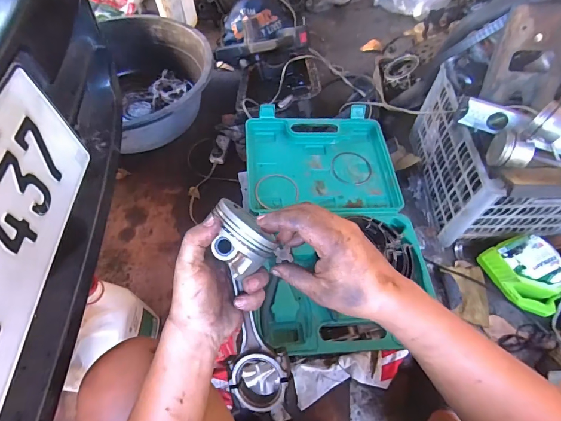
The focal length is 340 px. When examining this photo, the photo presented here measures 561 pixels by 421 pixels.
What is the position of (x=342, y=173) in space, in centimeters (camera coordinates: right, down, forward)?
(11.4, -6.9, 63.9)

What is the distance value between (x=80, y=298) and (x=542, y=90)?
900 mm

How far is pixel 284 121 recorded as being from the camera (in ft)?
2.205

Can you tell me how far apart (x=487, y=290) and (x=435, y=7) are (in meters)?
1.115

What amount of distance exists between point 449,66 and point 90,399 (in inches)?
36.88

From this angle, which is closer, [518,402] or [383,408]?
[518,402]

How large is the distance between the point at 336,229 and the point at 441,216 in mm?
749

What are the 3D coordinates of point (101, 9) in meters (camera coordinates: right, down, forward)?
(-0.813, -0.913, 1.502)

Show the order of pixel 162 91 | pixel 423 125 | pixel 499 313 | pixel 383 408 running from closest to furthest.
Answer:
pixel 383 408
pixel 499 313
pixel 423 125
pixel 162 91

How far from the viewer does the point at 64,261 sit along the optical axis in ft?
1.378

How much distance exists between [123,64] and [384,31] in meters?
1.090

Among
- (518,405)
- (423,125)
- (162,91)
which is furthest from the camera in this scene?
(162,91)

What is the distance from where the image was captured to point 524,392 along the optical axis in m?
0.281

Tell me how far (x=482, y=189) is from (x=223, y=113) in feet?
2.656

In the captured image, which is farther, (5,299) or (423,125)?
(423,125)

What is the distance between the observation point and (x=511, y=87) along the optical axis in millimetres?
742

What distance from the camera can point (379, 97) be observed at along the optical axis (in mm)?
1047

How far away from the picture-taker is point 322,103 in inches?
53.97

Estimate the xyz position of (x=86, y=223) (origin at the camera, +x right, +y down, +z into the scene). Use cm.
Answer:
(-27.2, 1.8, 46.4)

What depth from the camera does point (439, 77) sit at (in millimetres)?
887

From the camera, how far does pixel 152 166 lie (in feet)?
3.498

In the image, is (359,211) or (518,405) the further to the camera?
(359,211)

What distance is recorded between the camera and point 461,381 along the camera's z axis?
28.9cm
